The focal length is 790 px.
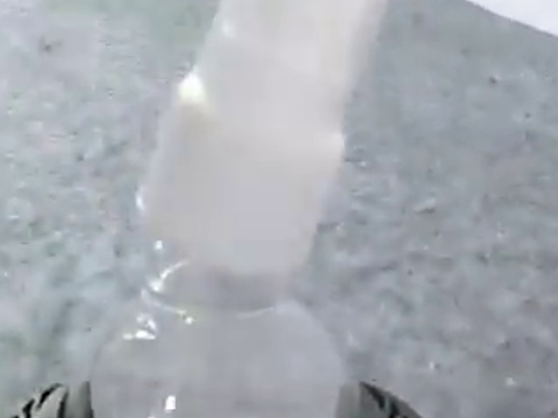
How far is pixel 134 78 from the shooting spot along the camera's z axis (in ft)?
1.44

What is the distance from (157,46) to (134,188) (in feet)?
0.42

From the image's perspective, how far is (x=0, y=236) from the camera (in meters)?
0.34

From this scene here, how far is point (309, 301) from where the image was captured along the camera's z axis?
327 millimetres

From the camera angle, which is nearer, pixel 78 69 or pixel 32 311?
pixel 32 311

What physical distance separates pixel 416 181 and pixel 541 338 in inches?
4.02

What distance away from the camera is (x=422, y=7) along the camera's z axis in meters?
0.52

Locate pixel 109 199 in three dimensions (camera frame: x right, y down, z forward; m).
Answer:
(-0.079, -0.004, 0.365)

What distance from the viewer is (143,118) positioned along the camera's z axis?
16.26 inches

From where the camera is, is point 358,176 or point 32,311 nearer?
point 32,311

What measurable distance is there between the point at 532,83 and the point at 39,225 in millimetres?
286

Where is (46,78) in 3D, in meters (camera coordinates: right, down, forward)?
(-0.128, -0.072, 0.434)

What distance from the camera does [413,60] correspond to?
18.62 inches

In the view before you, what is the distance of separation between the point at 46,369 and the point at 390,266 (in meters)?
0.15

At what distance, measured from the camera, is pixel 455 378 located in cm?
30.3

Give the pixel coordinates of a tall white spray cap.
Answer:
(258, 102)

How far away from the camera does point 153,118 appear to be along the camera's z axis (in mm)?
413
